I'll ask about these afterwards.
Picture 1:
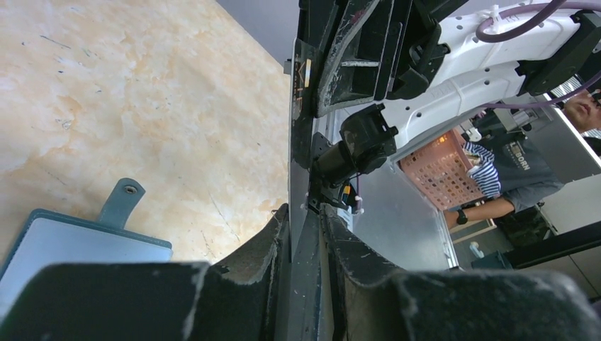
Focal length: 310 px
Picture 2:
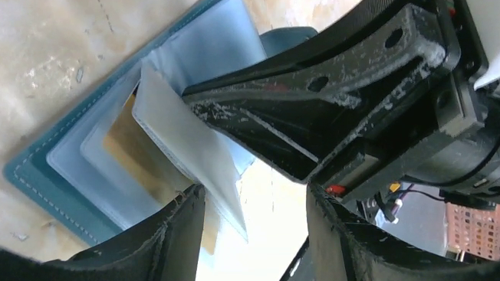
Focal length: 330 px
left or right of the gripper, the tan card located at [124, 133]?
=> Left
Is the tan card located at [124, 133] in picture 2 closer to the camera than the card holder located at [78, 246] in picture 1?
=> Yes
